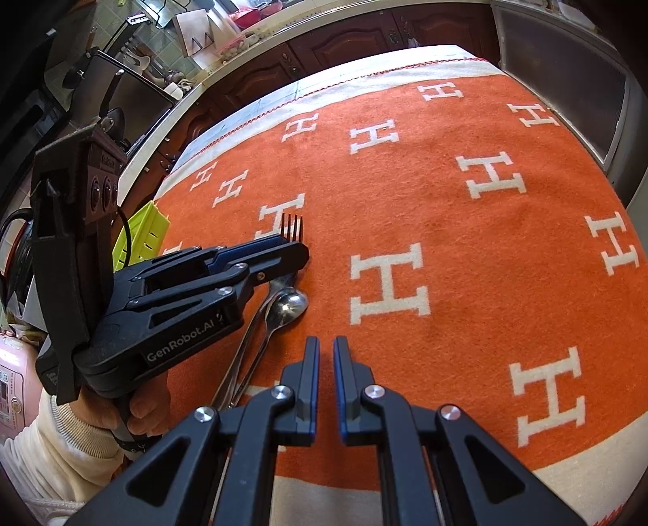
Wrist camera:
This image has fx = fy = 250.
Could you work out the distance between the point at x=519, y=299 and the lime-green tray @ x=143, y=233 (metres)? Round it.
Best guess: 0.39m.

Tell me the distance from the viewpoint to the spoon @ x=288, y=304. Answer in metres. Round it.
0.16m.

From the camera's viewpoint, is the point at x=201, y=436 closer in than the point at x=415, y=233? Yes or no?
yes

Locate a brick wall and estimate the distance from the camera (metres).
I can't see the brick wall here.

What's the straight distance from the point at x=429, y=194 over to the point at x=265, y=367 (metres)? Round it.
About 0.16m apart.

